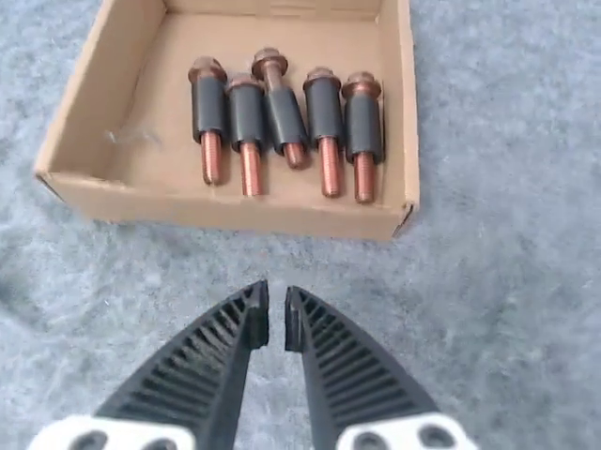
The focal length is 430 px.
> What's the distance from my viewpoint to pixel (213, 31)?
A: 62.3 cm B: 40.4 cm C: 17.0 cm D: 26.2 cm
D: 26.2 cm
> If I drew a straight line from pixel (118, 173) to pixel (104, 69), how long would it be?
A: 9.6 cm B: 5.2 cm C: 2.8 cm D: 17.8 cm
B: 5.2 cm
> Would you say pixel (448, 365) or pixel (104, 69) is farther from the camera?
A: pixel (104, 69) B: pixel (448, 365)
A: pixel (104, 69)
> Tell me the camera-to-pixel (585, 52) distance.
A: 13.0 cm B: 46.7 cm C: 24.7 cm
C: 24.7 cm
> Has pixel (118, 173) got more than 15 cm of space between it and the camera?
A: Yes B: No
A: Yes
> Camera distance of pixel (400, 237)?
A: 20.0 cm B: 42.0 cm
A: 20.0 cm
